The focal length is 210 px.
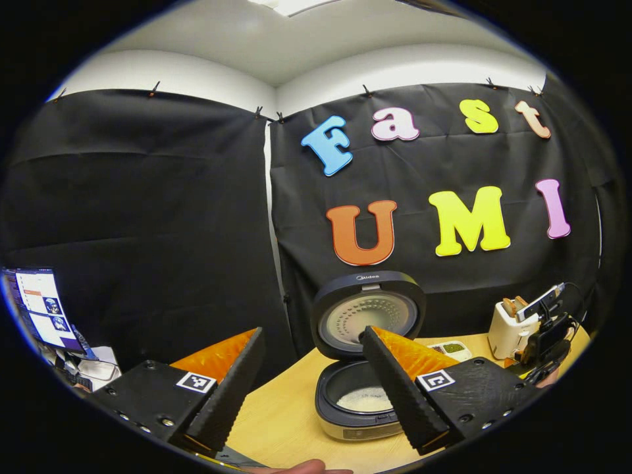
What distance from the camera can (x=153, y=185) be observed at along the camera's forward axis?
584 mm

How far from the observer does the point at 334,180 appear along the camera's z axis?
3.132ft

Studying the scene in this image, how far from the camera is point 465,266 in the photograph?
25.35 inches

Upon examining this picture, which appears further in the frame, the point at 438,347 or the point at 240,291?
the point at 240,291

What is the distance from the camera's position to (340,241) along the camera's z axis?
0.927m

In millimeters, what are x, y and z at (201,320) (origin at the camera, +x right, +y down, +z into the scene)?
(-460, 381, 692)

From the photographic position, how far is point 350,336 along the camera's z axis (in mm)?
389

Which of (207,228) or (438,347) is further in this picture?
(207,228)

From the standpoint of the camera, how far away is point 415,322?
1.136ft

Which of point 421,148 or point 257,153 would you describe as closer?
point 421,148

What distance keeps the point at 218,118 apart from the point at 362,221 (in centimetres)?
90.4

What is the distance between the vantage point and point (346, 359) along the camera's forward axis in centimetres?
38.7

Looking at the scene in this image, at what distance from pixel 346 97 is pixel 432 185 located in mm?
734

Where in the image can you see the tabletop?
[282,421]

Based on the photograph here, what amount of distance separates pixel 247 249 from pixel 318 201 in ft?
1.390

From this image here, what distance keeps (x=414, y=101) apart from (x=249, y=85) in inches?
62.36

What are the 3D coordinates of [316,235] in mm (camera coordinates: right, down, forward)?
(1, -9, 986)

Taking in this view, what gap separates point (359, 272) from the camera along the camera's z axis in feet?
2.918
